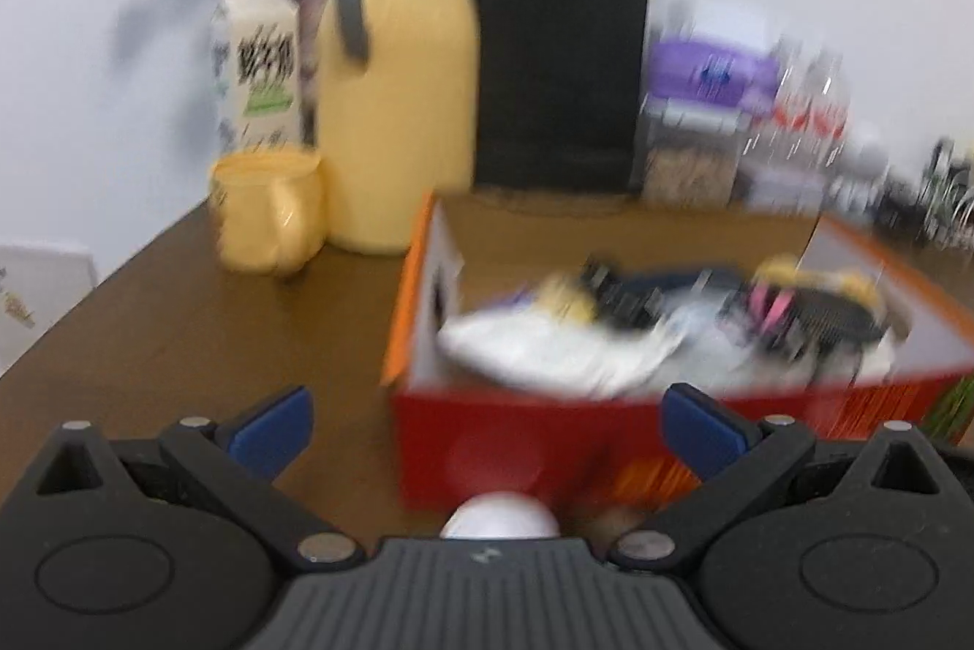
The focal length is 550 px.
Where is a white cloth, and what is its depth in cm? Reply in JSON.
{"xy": [551, 350], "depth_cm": 22.3}
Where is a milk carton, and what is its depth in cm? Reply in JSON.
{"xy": [255, 72], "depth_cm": 46.7}
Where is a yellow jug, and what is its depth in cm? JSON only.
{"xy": [398, 94], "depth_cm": 40.2}
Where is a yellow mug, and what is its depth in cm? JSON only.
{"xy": [266, 219], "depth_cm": 38.3}
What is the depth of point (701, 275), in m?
0.32
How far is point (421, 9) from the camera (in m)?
0.39
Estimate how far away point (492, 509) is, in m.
0.20
